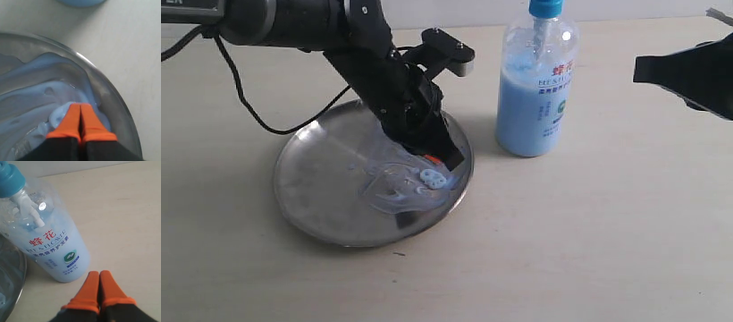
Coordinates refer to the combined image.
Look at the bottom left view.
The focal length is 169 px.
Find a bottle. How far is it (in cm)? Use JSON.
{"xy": [46, 240], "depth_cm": 20.9}
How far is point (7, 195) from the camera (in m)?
0.179
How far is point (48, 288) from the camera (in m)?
0.324
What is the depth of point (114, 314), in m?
0.068
